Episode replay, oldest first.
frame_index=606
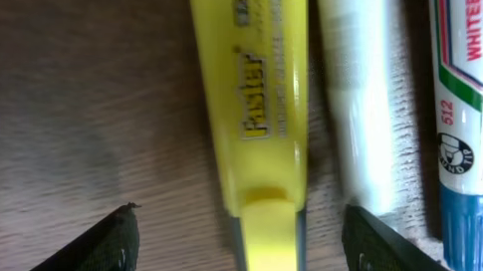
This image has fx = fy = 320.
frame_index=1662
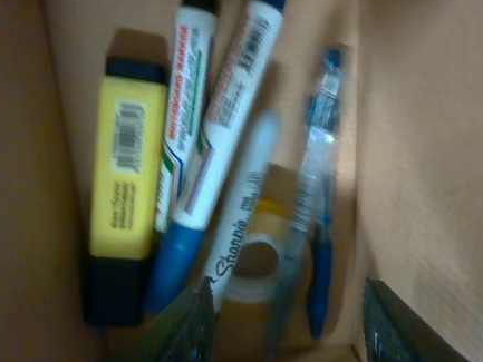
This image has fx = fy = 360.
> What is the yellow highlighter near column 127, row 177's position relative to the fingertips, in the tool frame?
2.6 inches to the left; 0.2 inches up; 2.3 inches forward.
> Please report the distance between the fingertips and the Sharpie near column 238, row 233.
2.4 inches.
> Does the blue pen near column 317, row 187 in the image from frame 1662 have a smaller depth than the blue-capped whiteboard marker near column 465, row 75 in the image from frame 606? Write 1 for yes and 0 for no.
0
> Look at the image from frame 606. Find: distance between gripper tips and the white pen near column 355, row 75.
2.1 inches.
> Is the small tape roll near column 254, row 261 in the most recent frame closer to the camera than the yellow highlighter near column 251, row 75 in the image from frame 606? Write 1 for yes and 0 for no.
0
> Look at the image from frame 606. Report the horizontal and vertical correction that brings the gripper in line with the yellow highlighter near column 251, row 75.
0.1 inches to the right; 1.8 inches up.
